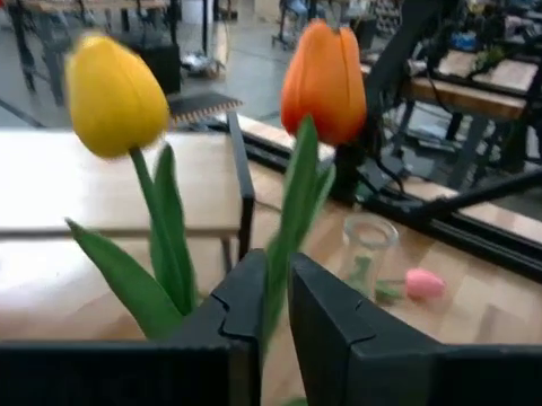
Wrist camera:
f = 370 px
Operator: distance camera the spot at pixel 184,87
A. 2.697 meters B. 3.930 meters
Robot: B
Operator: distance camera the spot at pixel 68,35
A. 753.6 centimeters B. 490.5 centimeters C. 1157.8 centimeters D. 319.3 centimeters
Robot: D
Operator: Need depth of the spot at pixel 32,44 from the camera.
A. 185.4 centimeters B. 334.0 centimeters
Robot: B
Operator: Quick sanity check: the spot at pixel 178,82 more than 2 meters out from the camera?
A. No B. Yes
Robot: B
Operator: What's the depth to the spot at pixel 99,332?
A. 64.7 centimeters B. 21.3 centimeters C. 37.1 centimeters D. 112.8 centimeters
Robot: C
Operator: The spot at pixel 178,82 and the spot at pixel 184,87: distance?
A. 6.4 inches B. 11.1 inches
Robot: B
